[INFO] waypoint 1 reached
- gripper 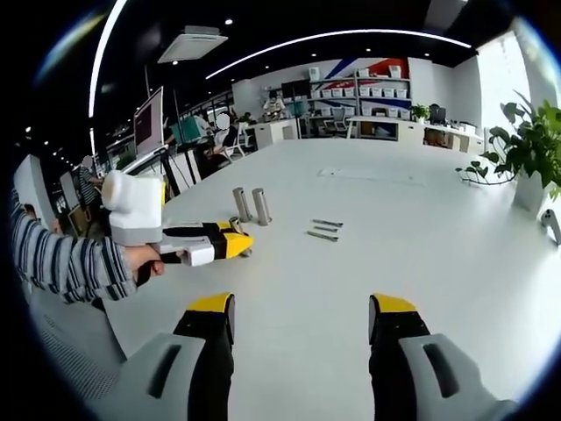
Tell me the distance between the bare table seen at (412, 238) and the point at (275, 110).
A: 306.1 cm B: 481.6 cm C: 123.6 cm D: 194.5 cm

B: 481.6 cm

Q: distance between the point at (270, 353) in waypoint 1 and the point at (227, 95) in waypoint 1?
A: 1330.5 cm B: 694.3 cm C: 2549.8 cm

B: 694.3 cm

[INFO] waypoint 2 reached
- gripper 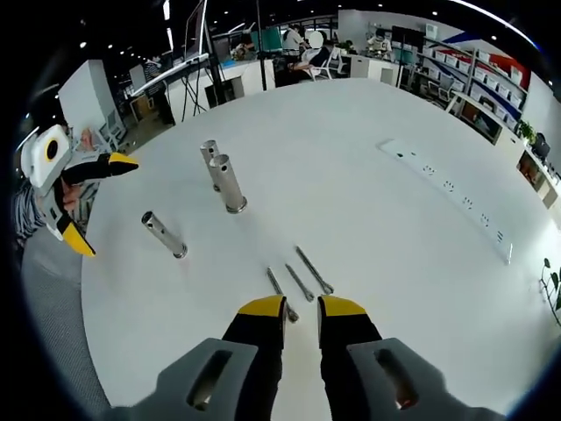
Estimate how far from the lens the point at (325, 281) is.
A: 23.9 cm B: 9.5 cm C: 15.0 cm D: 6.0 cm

C: 15.0 cm

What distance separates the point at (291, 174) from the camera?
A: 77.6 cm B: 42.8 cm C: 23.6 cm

C: 23.6 cm

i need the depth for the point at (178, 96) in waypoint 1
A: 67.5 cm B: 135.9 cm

B: 135.9 cm

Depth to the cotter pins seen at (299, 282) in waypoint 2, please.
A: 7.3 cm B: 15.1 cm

B: 15.1 cm

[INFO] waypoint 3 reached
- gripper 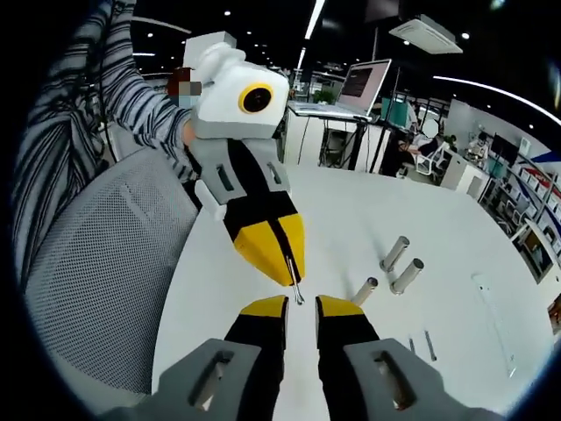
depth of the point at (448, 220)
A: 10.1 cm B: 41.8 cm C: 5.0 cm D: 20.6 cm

B: 41.8 cm

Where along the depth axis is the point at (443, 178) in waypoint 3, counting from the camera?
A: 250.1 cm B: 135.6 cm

A: 250.1 cm

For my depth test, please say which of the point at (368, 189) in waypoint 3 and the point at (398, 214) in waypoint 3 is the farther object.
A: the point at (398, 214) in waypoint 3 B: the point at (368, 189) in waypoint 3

B: the point at (368, 189) in waypoint 3

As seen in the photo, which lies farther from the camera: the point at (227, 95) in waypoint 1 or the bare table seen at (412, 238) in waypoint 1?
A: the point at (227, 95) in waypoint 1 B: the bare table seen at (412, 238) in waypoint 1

A: the point at (227, 95) in waypoint 1

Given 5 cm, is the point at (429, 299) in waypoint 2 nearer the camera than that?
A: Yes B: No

B: No

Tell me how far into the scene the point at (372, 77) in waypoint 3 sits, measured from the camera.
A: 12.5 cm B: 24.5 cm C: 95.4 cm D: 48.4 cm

D: 48.4 cm

